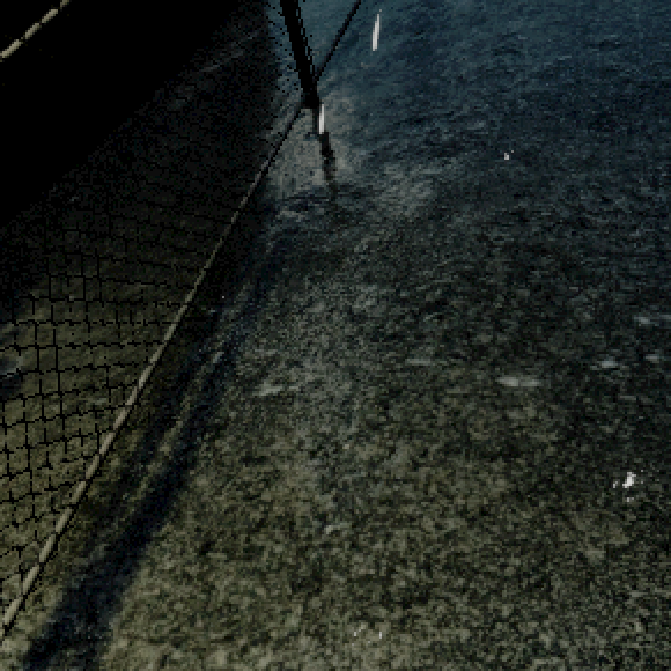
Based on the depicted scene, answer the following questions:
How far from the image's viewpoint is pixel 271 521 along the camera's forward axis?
8.64 feet

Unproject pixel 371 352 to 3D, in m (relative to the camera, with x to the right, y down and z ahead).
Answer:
(0.13, 0.09, 3.29)

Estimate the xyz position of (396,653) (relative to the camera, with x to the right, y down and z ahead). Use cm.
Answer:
(19, 93, 213)

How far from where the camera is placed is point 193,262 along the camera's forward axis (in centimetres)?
439

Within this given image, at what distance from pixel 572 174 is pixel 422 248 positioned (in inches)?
34.5

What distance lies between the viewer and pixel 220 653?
2.22 meters

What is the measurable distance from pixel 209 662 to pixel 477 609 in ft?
2.76

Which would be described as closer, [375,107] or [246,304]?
[246,304]

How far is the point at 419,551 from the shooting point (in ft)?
7.93

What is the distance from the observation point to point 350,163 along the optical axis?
4810 millimetres

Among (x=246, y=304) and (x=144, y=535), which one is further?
(x=246, y=304)

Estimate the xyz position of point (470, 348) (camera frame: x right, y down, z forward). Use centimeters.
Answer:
(52, 8, 322)

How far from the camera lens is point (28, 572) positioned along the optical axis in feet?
8.82

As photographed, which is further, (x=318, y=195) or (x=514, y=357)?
(x=318, y=195)

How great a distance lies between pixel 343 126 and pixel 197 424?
275 cm

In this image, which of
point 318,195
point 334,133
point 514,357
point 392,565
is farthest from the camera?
point 334,133

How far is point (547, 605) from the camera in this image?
2241mm

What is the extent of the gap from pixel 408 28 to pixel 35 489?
15.4ft

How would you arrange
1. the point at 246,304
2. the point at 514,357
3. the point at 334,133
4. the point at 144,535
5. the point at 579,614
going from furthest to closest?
the point at 334,133 > the point at 246,304 > the point at 514,357 > the point at 144,535 > the point at 579,614

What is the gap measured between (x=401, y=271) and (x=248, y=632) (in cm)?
199

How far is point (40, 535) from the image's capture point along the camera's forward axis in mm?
2847

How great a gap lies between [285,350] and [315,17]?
189 inches

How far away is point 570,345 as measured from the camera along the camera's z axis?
3243mm
